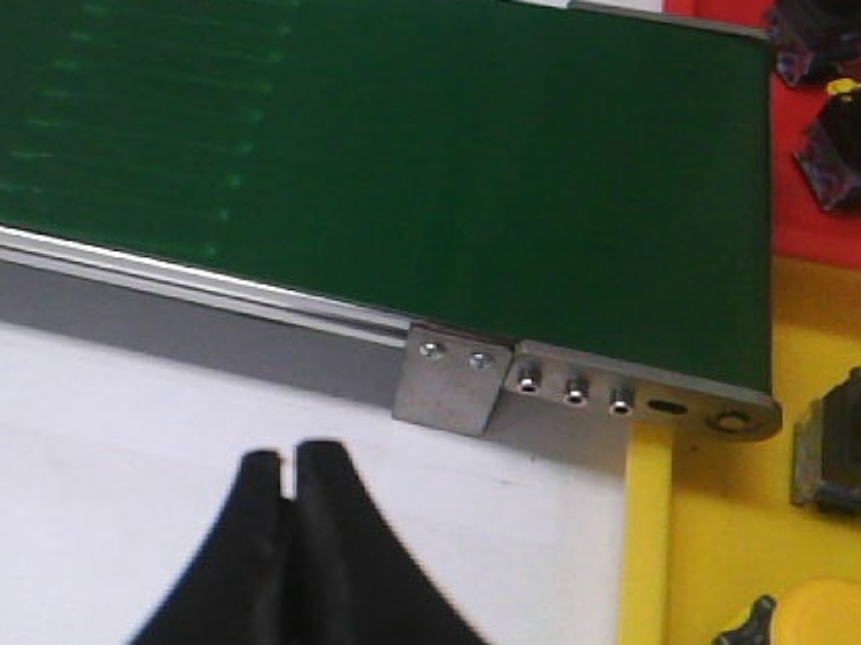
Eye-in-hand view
To bring the fingertips to the yellow tray at <715, 534>, the gripper must move 6 inches to the right, 6 inches down and 8 inches forward.
For alignment with the green conveyor belt at <460, 159>, the direction of travel is right.
In the gripper's forward direction, the gap from the tips to the green conveyor belt at <460, 159> measures 10 inches.
